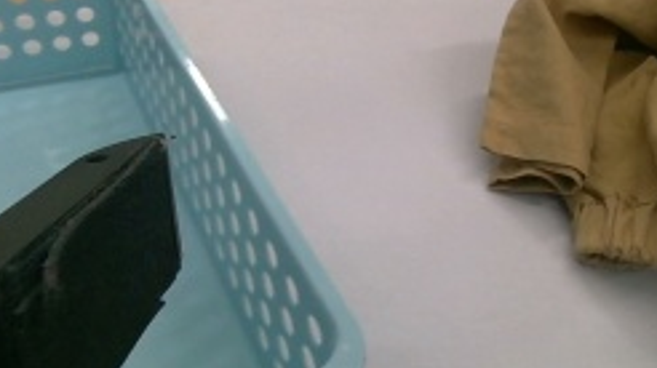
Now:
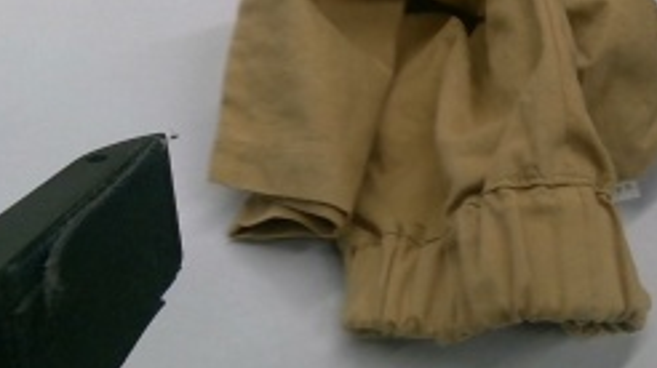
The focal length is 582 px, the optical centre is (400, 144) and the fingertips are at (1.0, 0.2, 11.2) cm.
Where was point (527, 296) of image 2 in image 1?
out of view
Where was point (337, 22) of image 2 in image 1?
[572, 48]
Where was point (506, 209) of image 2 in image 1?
out of view
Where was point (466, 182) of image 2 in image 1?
out of view
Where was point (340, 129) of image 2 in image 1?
[581, 120]
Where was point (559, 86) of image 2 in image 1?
out of view
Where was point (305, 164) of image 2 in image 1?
[557, 139]
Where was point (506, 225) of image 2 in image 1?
out of view
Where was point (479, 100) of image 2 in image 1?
out of view
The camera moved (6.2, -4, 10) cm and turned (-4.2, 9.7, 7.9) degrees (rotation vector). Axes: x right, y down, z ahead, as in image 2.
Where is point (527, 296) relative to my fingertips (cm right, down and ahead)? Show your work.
In image 1: out of view, so can't triangulate
Depth ≈ 15.6 cm
Right of the camera = (x − centre x) × depth / focal length = (527 − 400) × 15.6 / 582 = 3.4 cm
Down from the camera = (y − centre y) × depth / focal length = (296 − 144) × 15.6 / 582 = 4.1 cm
From the fingertips = (right, down, depth) − fingertips = (3.4, 4.1, 15.6) − (1.0, 0.2, 11.2) = (2.4, 3.9, 4.4) cm
If I closed now, would that point be between the fingertips? no
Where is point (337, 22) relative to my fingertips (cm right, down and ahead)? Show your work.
In image 1: (572, 48)
Lens distortion: small
With the camera's turn undone = (572, 48) rotated by (4.2, -9.7, -7.9) degrees = (454, -8)
Disparity in x = 454 − 337 = 117 px
Pixels from centre = 454 − 400 = 54 px
Depth = (focal length × move right − pixels from centre × move ahead) / disparity = (582 × 6.2 − 54 × 10) / 117 = (3608.4 − 540) / 117 = 3068.4 / 117 = 26.2 cm
Right of the camera = (x − centre x) × depth / focal length = (337 − 400) × 26.2 / 582 = -2.8 cm
Down from the camera = (y − centre y) × depth / focal length = (22 − 144) × 26.2 / 582 = -5.5 cm
From the fingertips = (right, down, depth) − fingertips = (-2.8, -5.5, 26.2) − (1.0, 0.2, 11.2) = (-3.8, -5.7, 15.0) cm
If I closed now, would that point be between the fingertips? no
